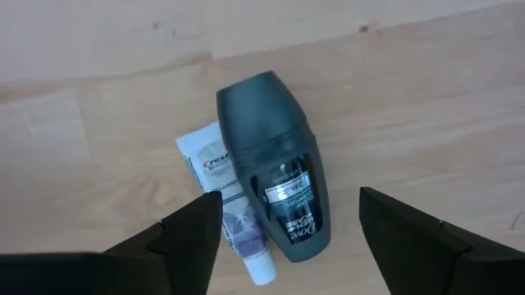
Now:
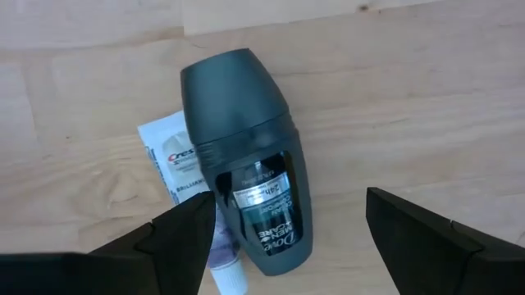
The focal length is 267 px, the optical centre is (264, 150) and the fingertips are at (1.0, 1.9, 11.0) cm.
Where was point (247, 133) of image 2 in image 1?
[273, 141]
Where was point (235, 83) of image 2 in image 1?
[262, 101]
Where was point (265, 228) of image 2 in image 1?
[289, 220]
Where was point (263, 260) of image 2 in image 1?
[289, 248]
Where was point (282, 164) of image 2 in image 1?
[303, 165]
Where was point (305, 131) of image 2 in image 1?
[320, 135]
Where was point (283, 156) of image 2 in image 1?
[303, 158]
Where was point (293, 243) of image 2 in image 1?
[314, 233]
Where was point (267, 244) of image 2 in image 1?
[292, 234]
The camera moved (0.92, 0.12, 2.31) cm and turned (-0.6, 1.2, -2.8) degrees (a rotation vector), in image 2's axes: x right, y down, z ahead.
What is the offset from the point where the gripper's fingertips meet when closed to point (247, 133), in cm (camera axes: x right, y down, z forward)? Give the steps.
Match in image 1: (273, 141)
Lens distortion: small
With the camera's turn undone = (273, 141) rotated by (0.6, -1.2, 2.8) degrees = (268, 139)
Shift in x = 268 − 247 = 21 px
Pixels from centre = 268 − 264 = 4 px
Depth = (focal length × move right − pixels from centre × move ahead) ÷ shift = (267 × 0.92 − 4 × 2.31) ÷ 21 = (245.64 − 9.24) ÷ 21 = 236.4 ÷ 21 = 11.3 cm
Right of the camera = (x − centre x) × depth ÷ focal length = (247 − 264) × 11.3 ÷ 267 = -0.7 cm
Down from the camera = (y − centre y) × depth ÷ focal length = (133 − 150) × 11.3 ÷ 267 = -0.7 cm
From the fingertips = (right, down, depth) − fingertips = (-0.7, -0.7, 11.3) − (1.0, 1.9, 11.0) = (-1.7, -2.6, 0.3) cm
Is that point where the fingertips would close? no
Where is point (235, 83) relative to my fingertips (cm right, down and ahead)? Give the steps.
Match in image 1: (262, 101)
Lens distortion: small
With the camera's turn undone = (262, 101) rotated by (0.6, -1.2, 2.8) degrees = (259, 98)
Shift in x = 259 − 235 = 24 px
Pixels from centre = 259 − 264 = -5 px
Depth = (focal length × move right − pixels from centre × move ahead) ÷ shift = (267 × 0.92 − (-5) × 2.31) ÷ 24 = (245.64 − (-11.55)) ÷ 24 = 257.19 ÷ 24 = 10.7 cm
Right of the camera = (x − centre x) × depth ÷ focal length = (235 − 264) × 10.7 ÷ 267 = -1.2 cm
Down from the camera = (y − centre y) × depth ÷ focal length = (83 − 150) × 10.7 ÷ 267 = -2.7 cm
From the fingertips = (right, down, depth) − fingertips = (-1.2, -2.7, 10.7) − (1.0, 1.9, 11.0) = (-2.2, -4.6, -0.3) cm
Is that point where the fingertips would close? no
